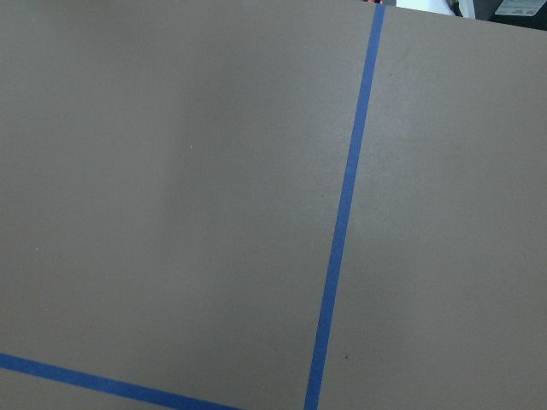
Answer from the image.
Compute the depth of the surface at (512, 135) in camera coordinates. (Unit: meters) Looks like 0.363 meters.
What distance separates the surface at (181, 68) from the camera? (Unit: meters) It's 0.382 meters away.
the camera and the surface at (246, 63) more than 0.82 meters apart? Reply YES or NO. NO
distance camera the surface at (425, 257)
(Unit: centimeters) Looks like 33.0 centimeters.
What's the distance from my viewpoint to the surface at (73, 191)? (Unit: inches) The surface at (73, 191) sits about 13.6 inches away.
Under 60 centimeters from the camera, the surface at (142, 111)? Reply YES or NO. YES
